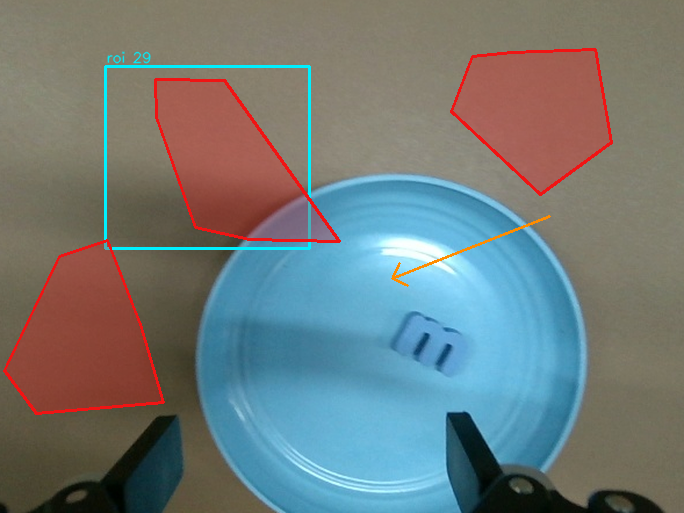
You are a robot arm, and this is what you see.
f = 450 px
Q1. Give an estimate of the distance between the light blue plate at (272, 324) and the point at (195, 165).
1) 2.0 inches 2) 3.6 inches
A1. 2

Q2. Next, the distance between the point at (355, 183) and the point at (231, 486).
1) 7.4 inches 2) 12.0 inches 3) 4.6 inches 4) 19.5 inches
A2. 1

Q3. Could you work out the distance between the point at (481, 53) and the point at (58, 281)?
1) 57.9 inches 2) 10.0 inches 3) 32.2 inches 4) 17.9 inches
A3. 2

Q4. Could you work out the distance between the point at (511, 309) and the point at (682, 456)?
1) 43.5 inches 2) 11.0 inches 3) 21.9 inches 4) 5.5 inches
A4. 4

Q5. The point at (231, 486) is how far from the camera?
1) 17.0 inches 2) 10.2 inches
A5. 2

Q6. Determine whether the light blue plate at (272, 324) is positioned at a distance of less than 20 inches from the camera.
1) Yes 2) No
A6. 1

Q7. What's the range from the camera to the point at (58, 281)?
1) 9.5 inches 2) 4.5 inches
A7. 1

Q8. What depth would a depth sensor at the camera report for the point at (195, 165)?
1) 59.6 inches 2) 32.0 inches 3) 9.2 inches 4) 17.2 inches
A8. 3

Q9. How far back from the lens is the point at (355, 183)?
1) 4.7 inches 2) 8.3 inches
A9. 2

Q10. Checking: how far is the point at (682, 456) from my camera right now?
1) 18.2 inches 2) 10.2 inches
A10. 2

